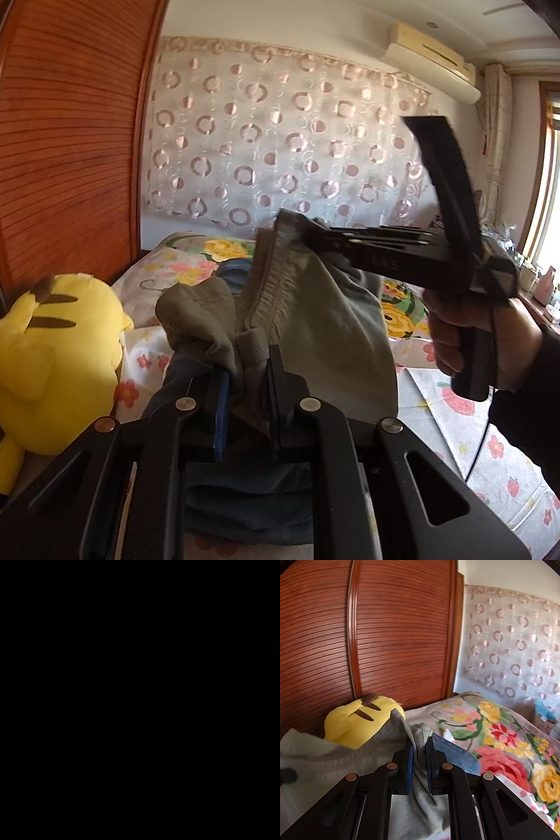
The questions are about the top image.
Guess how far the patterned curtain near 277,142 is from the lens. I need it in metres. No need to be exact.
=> 1.68 metres
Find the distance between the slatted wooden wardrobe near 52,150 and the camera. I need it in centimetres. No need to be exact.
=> 40 centimetres
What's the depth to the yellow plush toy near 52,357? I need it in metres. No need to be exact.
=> 0.26 metres
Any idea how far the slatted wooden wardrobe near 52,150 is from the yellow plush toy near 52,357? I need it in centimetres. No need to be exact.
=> 49 centimetres
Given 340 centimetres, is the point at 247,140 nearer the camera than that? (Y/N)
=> Y
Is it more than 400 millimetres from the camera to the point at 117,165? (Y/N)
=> Y
